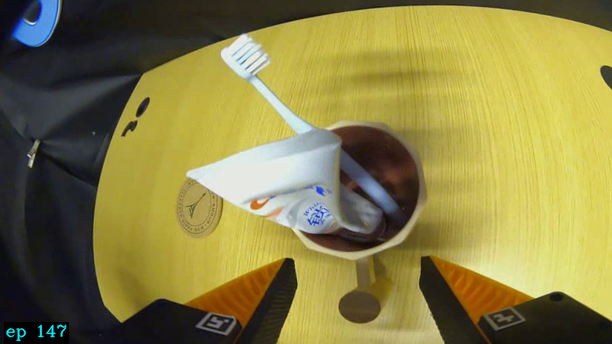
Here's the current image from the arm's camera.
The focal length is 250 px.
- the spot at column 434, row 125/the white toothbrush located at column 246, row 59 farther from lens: The spot at column 434, row 125
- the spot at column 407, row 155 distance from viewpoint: 0.124 m
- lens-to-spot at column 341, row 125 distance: 0.142 m
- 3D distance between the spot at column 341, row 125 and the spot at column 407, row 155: 0.043 m
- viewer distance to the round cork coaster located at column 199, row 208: 0.306 m
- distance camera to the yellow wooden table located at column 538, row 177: 0.153 m
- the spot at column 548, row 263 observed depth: 0.127 m
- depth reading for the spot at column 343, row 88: 0.267 m
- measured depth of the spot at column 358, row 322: 0.104 m
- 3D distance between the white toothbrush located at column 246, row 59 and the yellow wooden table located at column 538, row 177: 0.251 m
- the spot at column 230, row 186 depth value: 0.080 m
